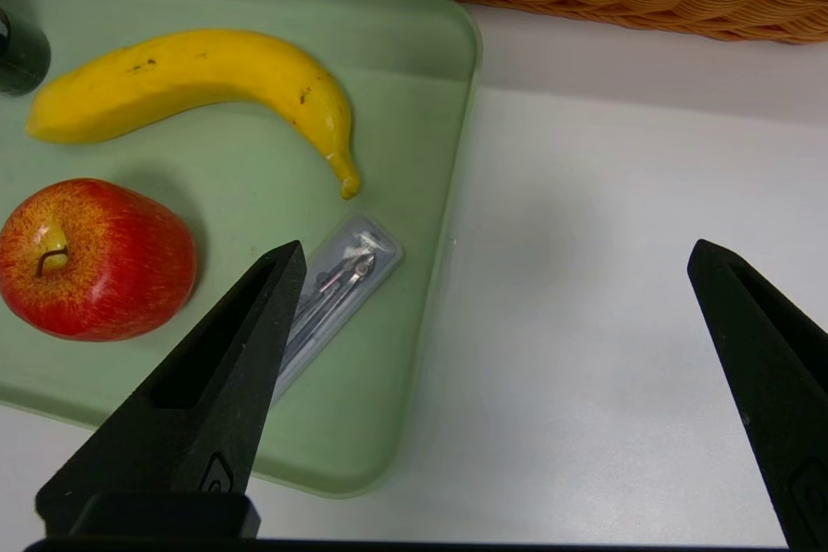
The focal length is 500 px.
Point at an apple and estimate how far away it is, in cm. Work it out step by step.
Pixel: (94, 245)
Endpoints: (95, 179), (95, 340)
Apparent size = 340 - 179 = 161 px
Real size ≈ 7.5 cm
Distance = focal length · real size / apparent size = 500 · 7.5 / 161 = 23.3 cm
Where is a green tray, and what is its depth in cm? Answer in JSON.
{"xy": [220, 162], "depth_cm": 29.0}
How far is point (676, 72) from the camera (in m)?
0.260
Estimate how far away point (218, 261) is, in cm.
28.3
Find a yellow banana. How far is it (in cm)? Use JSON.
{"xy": [189, 69], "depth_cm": 25.9}
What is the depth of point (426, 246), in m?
0.266
